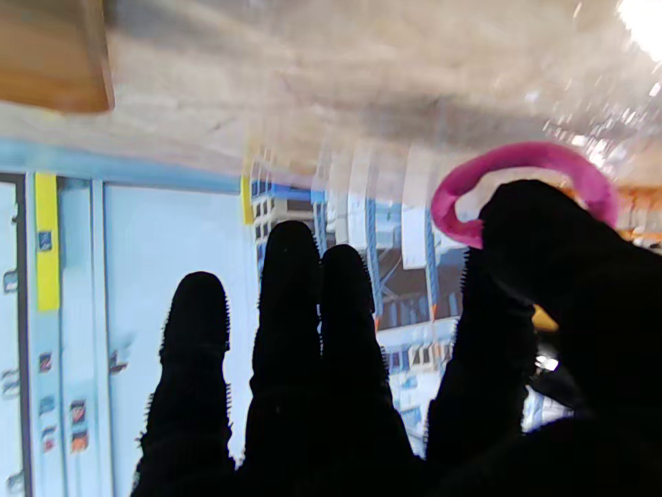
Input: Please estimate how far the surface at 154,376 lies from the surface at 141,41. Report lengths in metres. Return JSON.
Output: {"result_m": 0.377}
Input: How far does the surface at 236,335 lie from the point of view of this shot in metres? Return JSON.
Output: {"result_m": 0.497}
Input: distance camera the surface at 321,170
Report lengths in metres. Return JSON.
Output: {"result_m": 0.417}
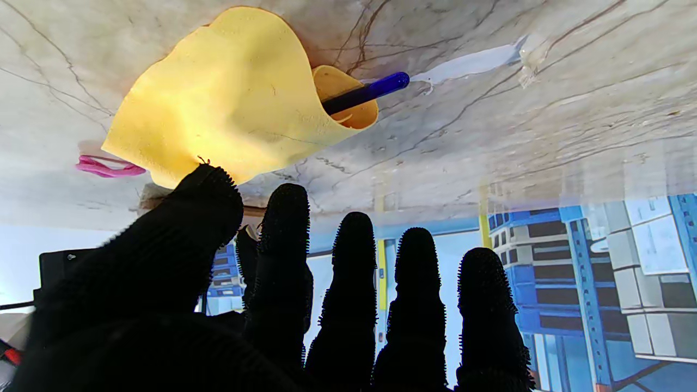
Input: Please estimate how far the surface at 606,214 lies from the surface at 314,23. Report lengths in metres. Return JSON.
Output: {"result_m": 0.437}
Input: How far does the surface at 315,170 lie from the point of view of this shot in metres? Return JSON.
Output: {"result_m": 0.244}
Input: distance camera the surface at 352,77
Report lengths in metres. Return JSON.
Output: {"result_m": 0.119}
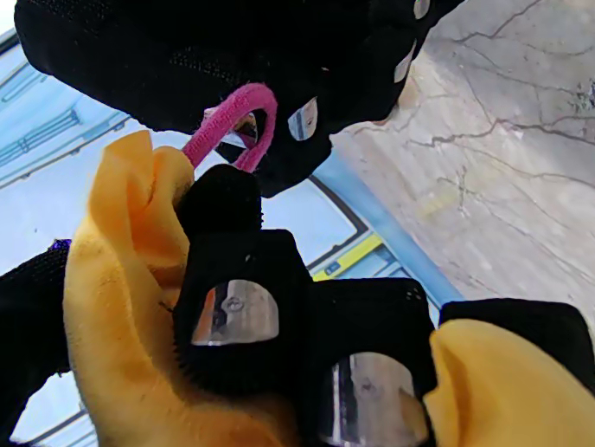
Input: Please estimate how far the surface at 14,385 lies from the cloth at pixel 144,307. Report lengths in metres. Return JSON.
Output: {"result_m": 0.021}
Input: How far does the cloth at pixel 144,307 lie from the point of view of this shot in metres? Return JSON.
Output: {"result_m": 0.077}
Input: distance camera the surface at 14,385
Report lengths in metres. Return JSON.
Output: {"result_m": 0.067}
